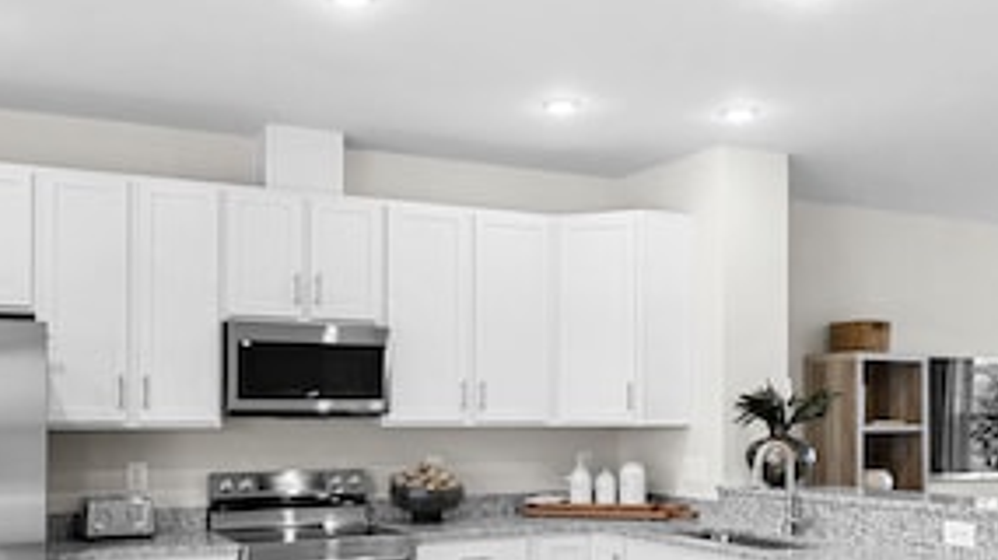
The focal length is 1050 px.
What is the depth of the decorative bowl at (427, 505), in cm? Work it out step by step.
Opposite edges: (391, 501), (463, 501)
Real size ≈ 34.6 cm
Size in the image = 463 − 391 = 72 px
Depth = focal length × real size ÷ size in the image = 1050 × 34.6 ÷ 72 = 504.6 cm
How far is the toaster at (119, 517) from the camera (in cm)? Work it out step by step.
Opposite edges: (80, 518), (156, 515)
Real size ≈ 32.0 cm
Size in the image = √((156 − 80)² + (518 − 515)²) = 76 px
Depth = focal length × real size ÷ size in the image = 1050 × 32.0 ÷ 76 = 442.1 cm
